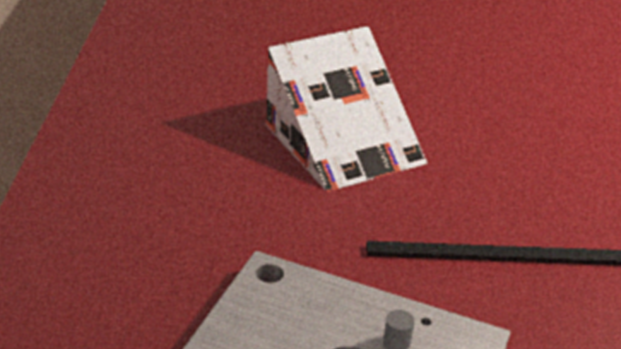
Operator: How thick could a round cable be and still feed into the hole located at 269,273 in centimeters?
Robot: 2.1
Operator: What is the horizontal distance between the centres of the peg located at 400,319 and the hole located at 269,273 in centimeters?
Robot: 10.8
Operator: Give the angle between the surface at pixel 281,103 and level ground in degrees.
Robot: 89
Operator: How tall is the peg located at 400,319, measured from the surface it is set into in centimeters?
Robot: 2.1
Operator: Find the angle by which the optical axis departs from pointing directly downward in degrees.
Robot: 55
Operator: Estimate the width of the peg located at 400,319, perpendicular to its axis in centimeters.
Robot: 1.9
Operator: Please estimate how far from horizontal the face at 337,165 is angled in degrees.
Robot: 35
